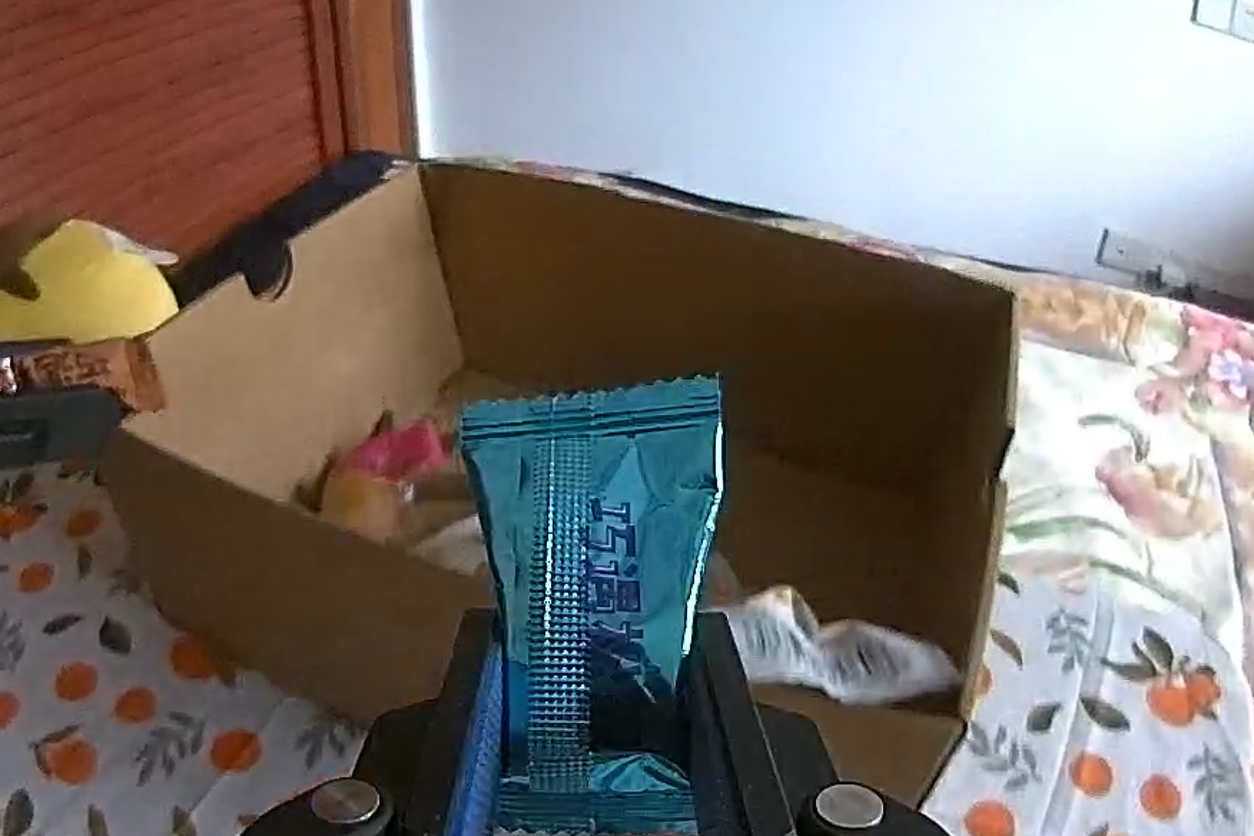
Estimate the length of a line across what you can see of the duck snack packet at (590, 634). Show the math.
Actual size ≈ 6.0 cm
Edge pixels: (590, 392), (590, 830)
Size in pixels = 830 − 392 = 438 px
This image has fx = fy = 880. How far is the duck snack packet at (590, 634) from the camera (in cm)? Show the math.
Depth = focal length × actual size ÷ size in pixels = 880 × 6.0 ÷ 438 = 12.1 cm
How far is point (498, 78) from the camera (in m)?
2.205
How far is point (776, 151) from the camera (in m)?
2.008
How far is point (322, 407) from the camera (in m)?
0.405
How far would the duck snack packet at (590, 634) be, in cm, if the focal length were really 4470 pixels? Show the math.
Depth = focal length × actual size ÷ size in pixels = 4470 × 6.0 ÷ 438 = 61.2 cm
